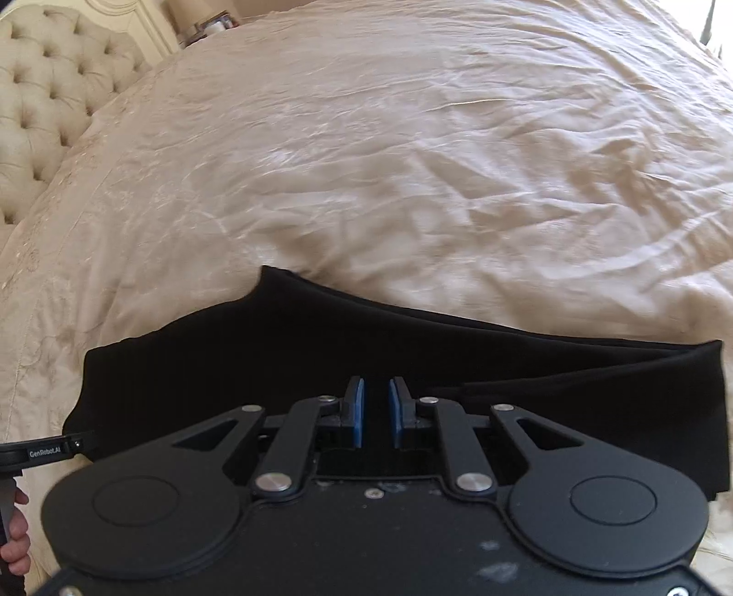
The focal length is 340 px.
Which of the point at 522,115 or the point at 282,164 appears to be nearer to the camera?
the point at 522,115

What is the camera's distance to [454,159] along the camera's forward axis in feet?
1.015

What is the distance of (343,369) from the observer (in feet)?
0.769

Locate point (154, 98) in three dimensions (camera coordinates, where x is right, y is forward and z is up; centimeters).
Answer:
(-59.3, 64.9, 54.5)

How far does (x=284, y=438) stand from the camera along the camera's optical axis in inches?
2.81

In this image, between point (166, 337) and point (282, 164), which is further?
point (282, 164)

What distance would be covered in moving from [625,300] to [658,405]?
3.36 inches

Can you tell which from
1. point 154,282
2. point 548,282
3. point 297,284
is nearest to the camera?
point 548,282

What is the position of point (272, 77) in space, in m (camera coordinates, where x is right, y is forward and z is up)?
(-0.215, 0.571, 0.465)

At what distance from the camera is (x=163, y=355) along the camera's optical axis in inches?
11.05

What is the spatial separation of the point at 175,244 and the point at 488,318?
358 mm

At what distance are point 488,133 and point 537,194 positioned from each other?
0.100 meters

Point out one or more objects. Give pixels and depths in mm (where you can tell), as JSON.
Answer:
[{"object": "tufted headboard", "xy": [41, 114]}, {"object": "lamp", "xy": [201, 23]}, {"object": "pants", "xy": [320, 358], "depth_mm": 241}]

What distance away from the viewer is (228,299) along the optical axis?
0.974 ft

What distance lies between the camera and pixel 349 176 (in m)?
0.334

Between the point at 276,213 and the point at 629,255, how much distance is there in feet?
1.096

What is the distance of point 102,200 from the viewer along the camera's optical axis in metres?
0.482

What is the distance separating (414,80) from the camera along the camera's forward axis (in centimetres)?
41.7
